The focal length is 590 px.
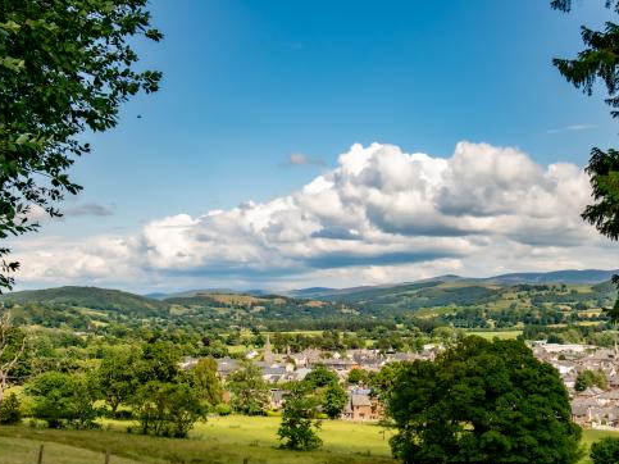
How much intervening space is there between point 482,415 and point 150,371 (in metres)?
42.6

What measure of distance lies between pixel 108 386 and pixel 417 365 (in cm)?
4542

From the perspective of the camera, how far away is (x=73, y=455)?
37.9 m

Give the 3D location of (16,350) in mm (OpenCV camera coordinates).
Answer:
(-27830, 11368, 57998)

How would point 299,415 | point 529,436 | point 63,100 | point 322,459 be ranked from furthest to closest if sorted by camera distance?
point 299,415, point 322,459, point 529,436, point 63,100

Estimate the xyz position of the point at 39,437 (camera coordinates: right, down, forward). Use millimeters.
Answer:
(-21015, 16105, 47094)

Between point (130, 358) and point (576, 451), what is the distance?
2006 inches

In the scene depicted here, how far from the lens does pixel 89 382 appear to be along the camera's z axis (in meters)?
70.2

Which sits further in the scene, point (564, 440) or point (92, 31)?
point (564, 440)

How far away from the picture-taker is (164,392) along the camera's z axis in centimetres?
6182

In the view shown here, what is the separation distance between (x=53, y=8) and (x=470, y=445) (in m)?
35.9

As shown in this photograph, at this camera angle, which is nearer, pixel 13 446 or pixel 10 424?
pixel 13 446

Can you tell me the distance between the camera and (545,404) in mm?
38605

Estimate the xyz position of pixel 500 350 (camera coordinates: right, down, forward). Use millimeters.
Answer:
(13740, 8530, 41375)

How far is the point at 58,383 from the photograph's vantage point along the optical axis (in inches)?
2535

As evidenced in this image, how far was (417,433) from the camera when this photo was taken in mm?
40216

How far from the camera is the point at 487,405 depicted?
3857 centimetres

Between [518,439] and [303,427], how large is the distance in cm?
2687

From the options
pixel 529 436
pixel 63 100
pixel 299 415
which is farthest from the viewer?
pixel 299 415

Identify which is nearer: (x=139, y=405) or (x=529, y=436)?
(x=529, y=436)

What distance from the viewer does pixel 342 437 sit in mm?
73252

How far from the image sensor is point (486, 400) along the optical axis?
38862mm

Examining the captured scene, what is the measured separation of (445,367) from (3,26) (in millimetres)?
38574
